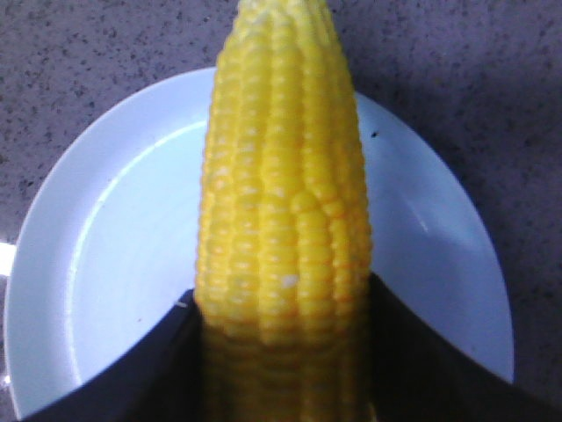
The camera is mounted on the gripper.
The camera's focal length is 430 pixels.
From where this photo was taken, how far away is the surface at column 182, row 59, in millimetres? Close to 190 millimetres.
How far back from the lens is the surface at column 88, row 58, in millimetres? 202 millimetres from the camera.
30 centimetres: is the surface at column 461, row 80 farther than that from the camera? no
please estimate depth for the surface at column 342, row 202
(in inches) It's roughly 3.7 inches from the lens.
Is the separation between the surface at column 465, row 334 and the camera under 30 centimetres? yes
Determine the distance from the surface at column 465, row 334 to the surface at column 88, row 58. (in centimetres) Looks like 19.4 centimetres.
